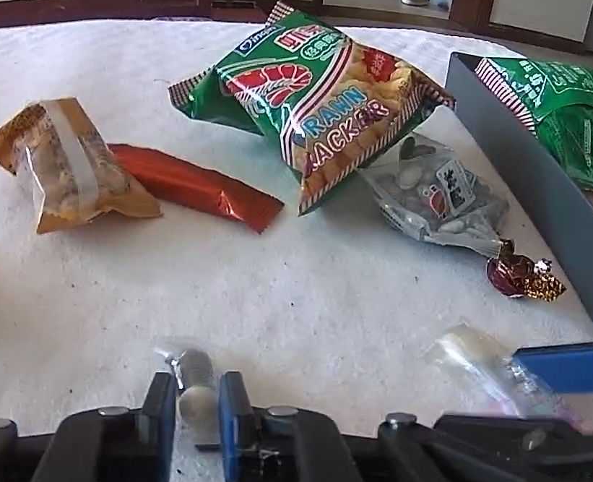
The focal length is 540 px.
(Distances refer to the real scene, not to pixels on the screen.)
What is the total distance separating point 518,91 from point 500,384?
8.51 inches

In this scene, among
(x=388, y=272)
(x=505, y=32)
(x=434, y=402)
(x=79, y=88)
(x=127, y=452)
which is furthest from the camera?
(x=505, y=32)

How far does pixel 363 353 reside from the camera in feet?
0.67

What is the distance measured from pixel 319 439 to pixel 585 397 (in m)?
0.16

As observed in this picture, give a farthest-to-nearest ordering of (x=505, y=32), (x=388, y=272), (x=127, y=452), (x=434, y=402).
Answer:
(x=505, y=32), (x=388, y=272), (x=434, y=402), (x=127, y=452)

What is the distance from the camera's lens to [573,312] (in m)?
0.24

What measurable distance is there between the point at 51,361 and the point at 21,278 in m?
0.05

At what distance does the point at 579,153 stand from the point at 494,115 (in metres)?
0.07

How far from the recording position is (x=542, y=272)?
0.23 meters

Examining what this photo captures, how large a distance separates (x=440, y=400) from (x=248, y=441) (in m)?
0.11

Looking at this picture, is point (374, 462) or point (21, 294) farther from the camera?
point (21, 294)

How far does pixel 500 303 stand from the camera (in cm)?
24.0

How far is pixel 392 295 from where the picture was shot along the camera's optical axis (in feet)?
0.77

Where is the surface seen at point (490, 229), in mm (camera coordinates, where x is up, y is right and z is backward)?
(6, 95, -251)

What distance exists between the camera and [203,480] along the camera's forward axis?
15.2 cm

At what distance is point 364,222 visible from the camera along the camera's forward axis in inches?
10.74

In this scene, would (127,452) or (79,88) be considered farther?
(79,88)

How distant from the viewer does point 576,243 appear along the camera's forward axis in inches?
9.95

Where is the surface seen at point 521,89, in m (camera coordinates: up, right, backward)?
(0.100, 0.153, -0.329)

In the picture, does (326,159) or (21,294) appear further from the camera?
(326,159)

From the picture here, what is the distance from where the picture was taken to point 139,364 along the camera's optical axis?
0.18m

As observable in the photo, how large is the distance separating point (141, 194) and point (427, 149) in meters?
0.15

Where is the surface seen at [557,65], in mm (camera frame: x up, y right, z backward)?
(118, 184, -325)
